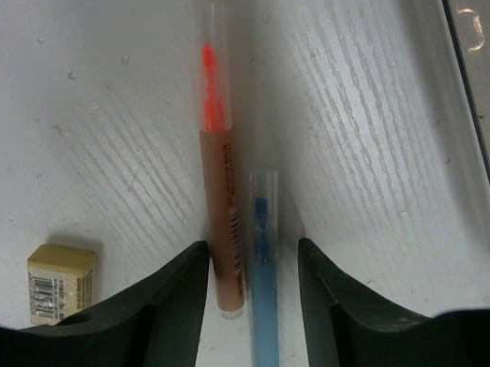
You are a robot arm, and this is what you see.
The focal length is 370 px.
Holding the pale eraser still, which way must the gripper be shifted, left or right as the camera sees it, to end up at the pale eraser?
left
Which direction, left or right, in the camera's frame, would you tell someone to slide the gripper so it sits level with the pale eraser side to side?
left
